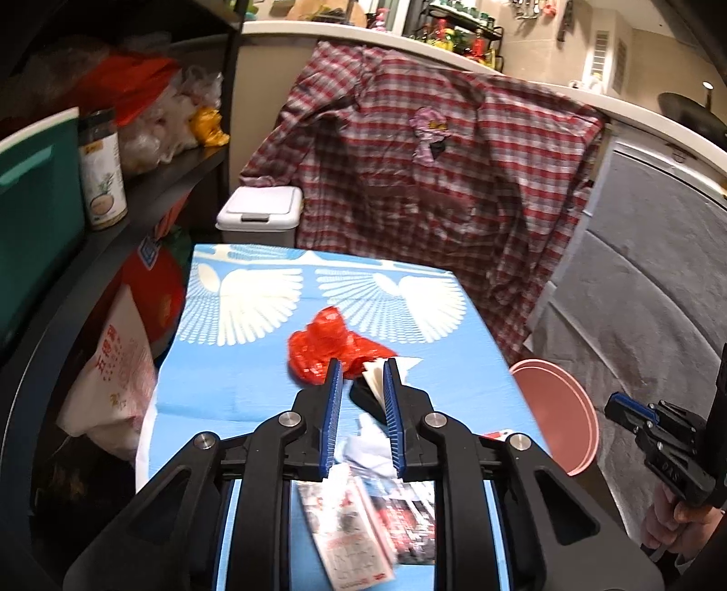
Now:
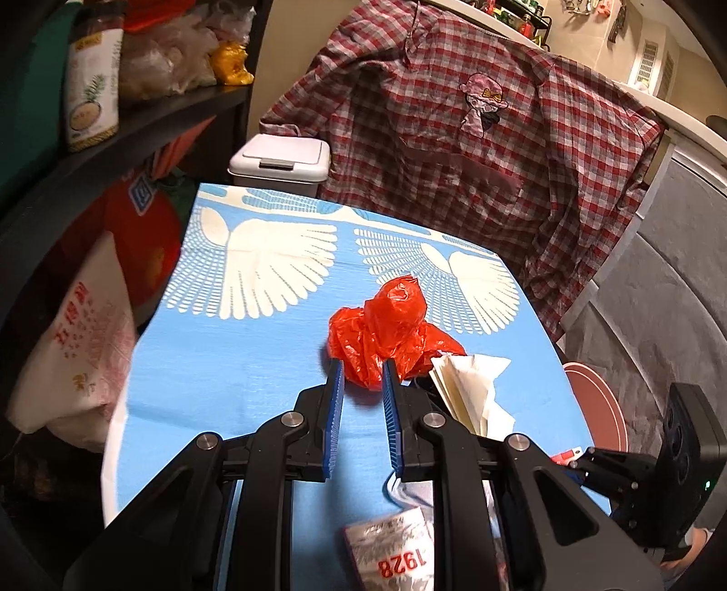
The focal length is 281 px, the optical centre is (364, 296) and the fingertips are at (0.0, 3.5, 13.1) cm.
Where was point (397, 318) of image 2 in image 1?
[324, 334]
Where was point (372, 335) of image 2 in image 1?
[311, 347]
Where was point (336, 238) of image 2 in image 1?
[302, 278]
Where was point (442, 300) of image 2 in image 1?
[389, 319]
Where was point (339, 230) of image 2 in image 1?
[304, 272]
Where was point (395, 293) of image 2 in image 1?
[321, 319]
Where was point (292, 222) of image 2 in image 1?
[267, 269]
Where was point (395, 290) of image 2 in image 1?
[320, 317]
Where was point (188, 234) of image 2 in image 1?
[190, 285]
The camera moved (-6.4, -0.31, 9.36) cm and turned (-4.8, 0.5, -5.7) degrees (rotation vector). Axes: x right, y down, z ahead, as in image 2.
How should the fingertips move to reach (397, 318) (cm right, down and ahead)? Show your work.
In image 1: (324, 334)
Lens distortion: small
Without the rotation = (324, 334) rotated by (4.8, -0.5, 5.7) degrees = (319, 306)
Parallax in x = 319 - 397 = -78 px
Pixels from centre = 319 - 364 = -45 px
Depth = (focal length × move right - pixels from centre × move ahead) / parallax = (281 × (-6.4) - (-45) × 9.36) / (-78) = (-1798.4 - (-421.2)) / (-78) = -1377.2 / (-78) = 17.7 cm
Right of the camera = (x - centre x) × depth / focal length = (397 - 364) × 17.7 / 281 = 2.1 cm
Down from the camera = (y - centre y) × depth / focal length = (318 - 296) × 17.7 / 281 = 1.4 cm
Offset = (right, down, depth) - fingertips = (2.1, 1.4, 17.7) - (0.0, 3.5, 13.1) = (2.1, -2.1, 4.6) cm
Is that point where the fingertips would close? no
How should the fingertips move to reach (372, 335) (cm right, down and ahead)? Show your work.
In image 1: (311, 347)
Lens distortion: small
Without the rotation = (311, 347) rotated by (4.8, -0.5, 5.7) degrees = (305, 318)
Parallax in x = 305 - 372 = -67 px
Pixels from centre = 305 - 364 = -59 px
Depth = (focal length × move right - pixels from centre × move ahead) / parallax = (281 × (-6.4) - (-59) × 9.36) / (-67) = (-1798.4 - (-552.24)) / (-67) = -1246.16 / (-67) = 18.6 cm
Right of the camera = (x - centre x) × depth / focal length = (372 - 364) × 18.6 / 281 = 0.5 cm
Down from the camera = (y - centre y) × depth / focal length = (335 - 296) × 18.6 / 281 = 2.6 cm
Offset = (right, down, depth) - fingertips = (0.5, 2.6, 18.6) - (0.0, 3.5, 13.1) = (0.5, -0.9, 5.5) cm
Is that point where the fingertips would close? no
